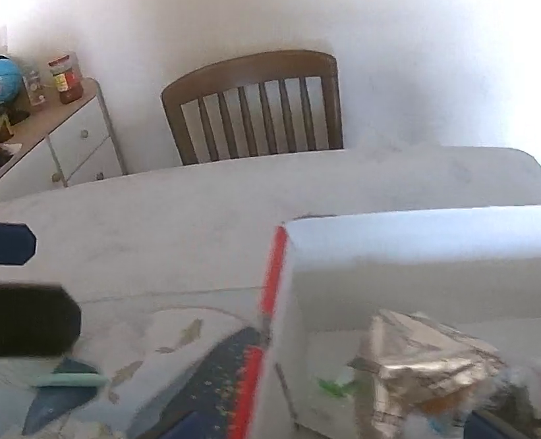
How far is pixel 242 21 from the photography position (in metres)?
1.237

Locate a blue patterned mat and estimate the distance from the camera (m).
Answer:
[36, 412], 0.391 m

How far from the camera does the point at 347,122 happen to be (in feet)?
4.412

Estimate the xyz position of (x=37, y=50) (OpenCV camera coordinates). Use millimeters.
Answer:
(-722, -541, 1335)

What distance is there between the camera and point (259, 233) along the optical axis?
1.831 ft

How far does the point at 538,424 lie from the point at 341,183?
1.345ft

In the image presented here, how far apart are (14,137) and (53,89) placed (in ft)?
0.904

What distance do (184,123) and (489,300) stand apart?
1041 mm

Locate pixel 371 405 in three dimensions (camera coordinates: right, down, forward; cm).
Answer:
(5.4, 10.1, 24.9)

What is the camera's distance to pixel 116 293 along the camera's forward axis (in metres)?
0.518

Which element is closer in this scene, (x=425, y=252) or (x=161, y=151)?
(x=425, y=252)

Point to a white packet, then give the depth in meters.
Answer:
(333, 412), 0.284 meters

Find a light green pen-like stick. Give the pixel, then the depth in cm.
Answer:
(68, 380), 40.9 cm

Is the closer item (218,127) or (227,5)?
(227,5)

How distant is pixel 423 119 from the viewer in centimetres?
130.0

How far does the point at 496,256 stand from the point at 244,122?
1057 millimetres

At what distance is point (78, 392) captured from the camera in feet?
1.318

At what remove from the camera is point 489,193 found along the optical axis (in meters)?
0.545

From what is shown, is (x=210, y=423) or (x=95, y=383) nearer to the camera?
(x=210, y=423)

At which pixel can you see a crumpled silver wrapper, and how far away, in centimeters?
(411, 366), 25.3 centimeters

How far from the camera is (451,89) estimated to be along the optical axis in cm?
124.1
